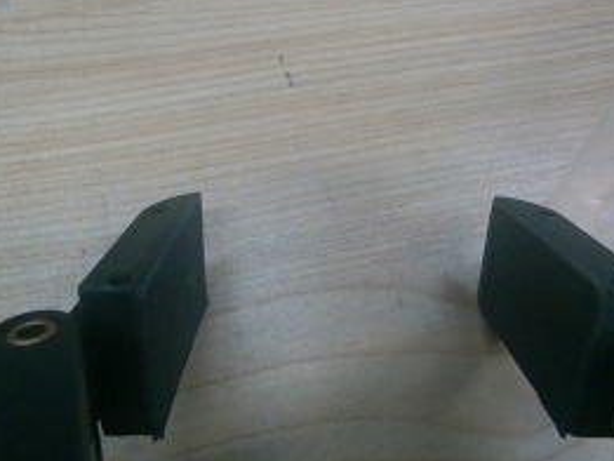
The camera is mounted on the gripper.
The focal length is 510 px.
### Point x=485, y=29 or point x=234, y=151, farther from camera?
point x=485, y=29

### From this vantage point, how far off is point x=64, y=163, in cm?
12.3

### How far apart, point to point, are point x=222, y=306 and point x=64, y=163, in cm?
5.5

